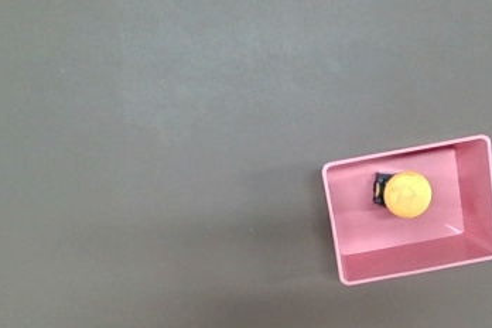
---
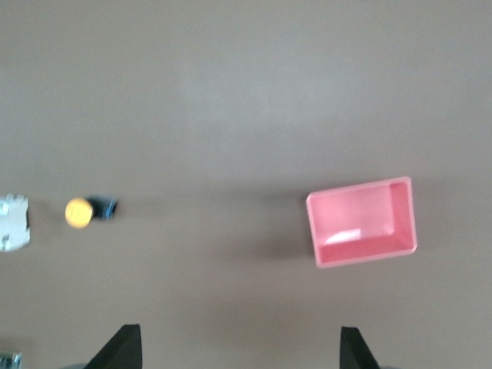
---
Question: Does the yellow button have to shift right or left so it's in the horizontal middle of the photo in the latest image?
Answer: right

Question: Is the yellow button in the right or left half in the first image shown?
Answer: right

